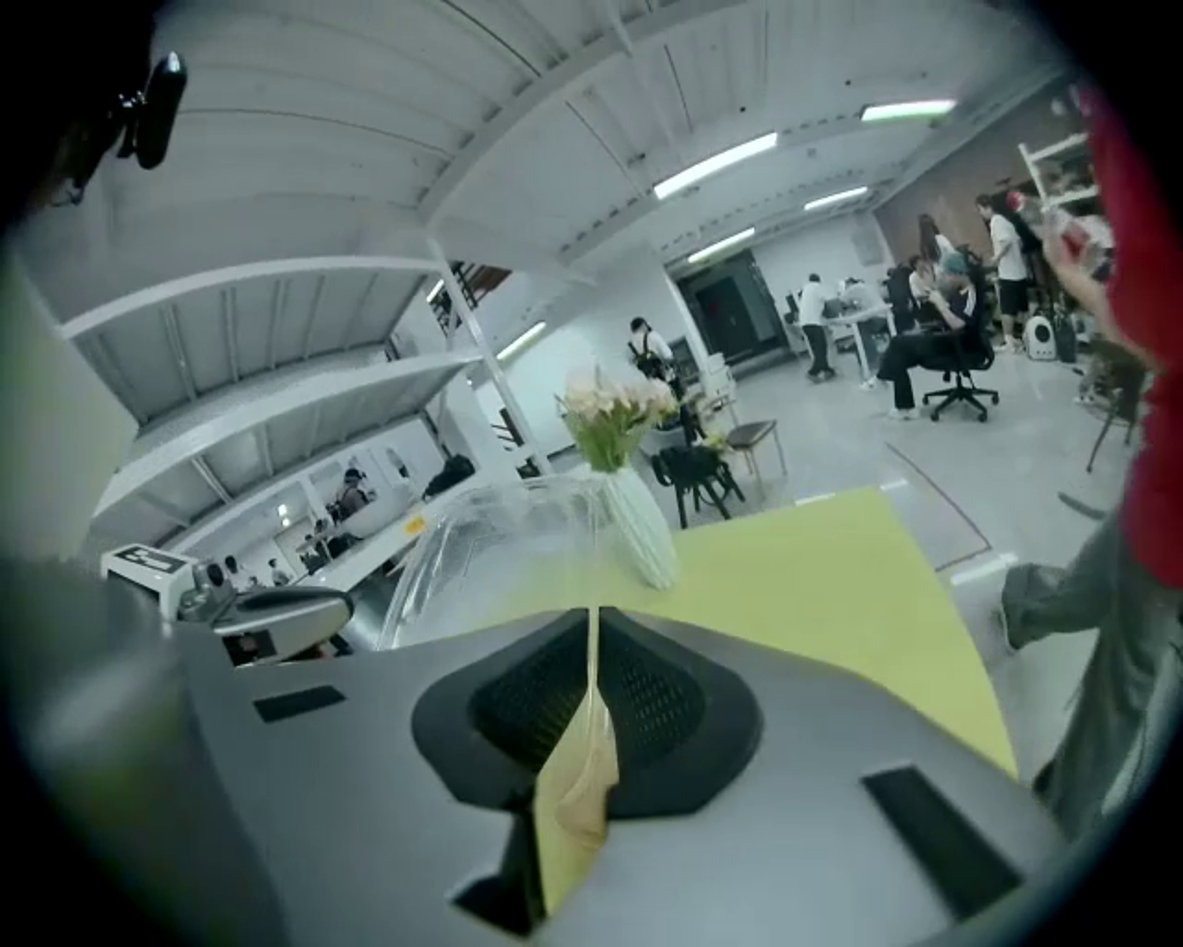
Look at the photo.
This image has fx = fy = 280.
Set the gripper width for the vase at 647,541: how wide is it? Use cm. 6.9
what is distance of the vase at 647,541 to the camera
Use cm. 40.4
